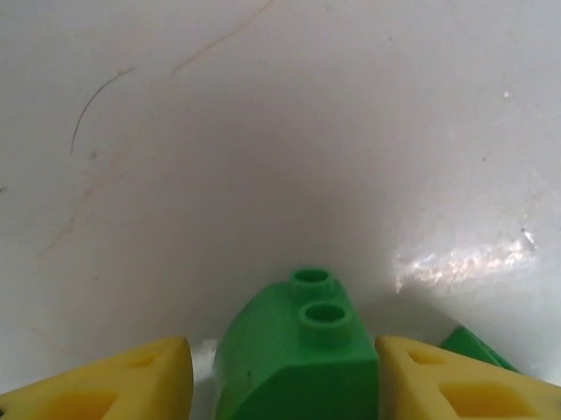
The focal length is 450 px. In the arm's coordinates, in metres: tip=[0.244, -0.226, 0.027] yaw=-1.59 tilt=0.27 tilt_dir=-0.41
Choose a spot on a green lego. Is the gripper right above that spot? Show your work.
Green lego: at (294, 369)
Spot straight below the gripper: (281, 359)
Offset right in the picture: about 0.000 m
Offset up in the picture: about 0.011 m (as if seen from straight overhead; perspective puts the point's pixel below the landing spot)
Picture right, in the arm's axes = (cos(yaw), sin(yaw)) = (cos(-1.59), sin(-1.59)) = (-0.019, -1.000)
Picture up, in the arm's axes = (-sin(yaw), cos(yaw)) = (1.000, -0.019)
Move = offset right * picture right + offset up * picture up = 0.000 * (-0.019, -1.000) + 0.011 * (1.000, -0.019) = (0.011, 0.000) m
Target = tip + move = (0.244, -0.226) + (0.011, 0.000) = (0.255, -0.226) m
Distance to move = sqrt(0.011^2 + 0.000^2) = 0.011 m
Lined up (within 0.02 m)? 0.011 < 0.02, so yes
